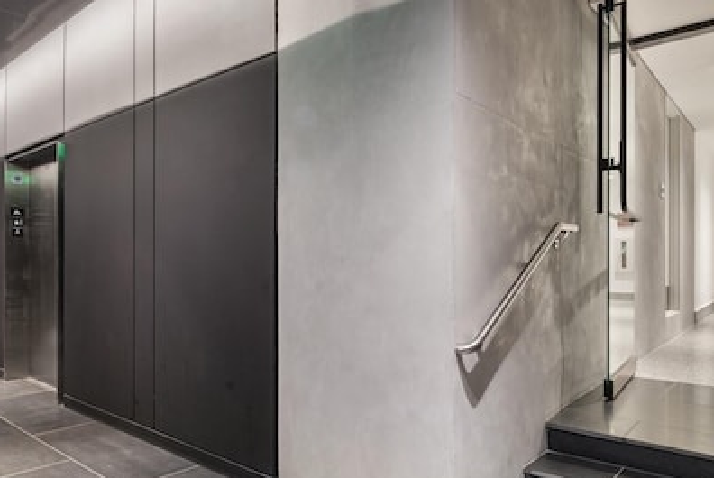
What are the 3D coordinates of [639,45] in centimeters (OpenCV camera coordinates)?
(262, -183, 572)

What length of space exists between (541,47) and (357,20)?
127 cm

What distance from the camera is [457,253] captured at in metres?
2.70

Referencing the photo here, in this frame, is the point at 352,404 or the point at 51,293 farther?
the point at 51,293

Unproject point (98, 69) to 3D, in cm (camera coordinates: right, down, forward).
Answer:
(-240, -157, 491)

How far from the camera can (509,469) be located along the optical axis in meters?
3.14

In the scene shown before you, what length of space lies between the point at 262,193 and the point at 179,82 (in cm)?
129

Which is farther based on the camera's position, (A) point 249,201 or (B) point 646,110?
(B) point 646,110

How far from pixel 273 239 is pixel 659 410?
281 cm

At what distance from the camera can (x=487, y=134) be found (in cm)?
298

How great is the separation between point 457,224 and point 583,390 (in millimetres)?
2321

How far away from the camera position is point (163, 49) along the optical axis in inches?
167

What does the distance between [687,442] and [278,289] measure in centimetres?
240

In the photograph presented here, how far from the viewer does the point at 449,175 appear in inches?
106

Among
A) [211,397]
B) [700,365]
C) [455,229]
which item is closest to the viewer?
[455,229]

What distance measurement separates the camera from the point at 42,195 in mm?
6305

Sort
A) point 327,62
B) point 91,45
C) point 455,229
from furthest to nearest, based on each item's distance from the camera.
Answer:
point 91,45 > point 327,62 > point 455,229

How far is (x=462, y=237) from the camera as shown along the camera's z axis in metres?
2.74

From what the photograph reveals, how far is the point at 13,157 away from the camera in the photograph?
6227mm

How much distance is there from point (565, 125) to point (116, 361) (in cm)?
397

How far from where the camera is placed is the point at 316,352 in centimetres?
320

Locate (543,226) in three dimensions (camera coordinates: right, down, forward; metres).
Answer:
(1.13, -0.08, 3.64)

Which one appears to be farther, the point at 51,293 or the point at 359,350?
the point at 51,293
